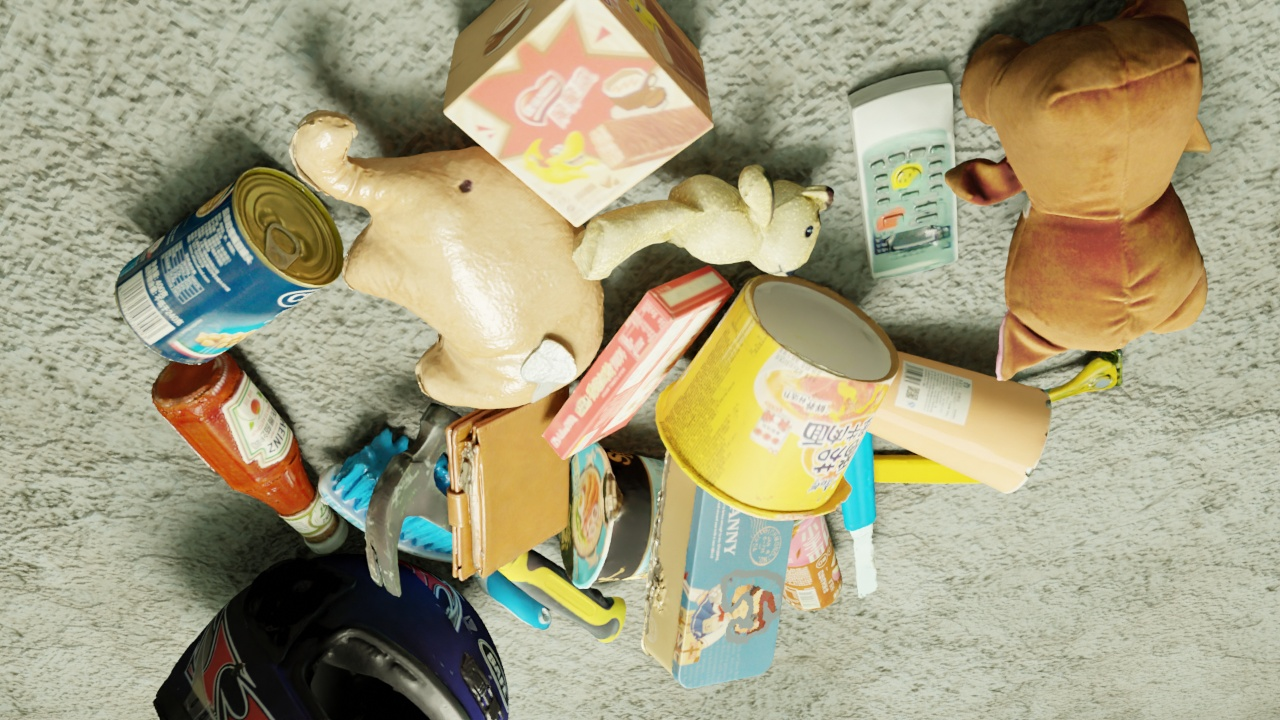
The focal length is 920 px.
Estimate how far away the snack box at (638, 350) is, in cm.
61.4
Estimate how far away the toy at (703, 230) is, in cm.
52.2
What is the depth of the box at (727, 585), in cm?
66.0
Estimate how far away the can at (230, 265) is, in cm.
53.7
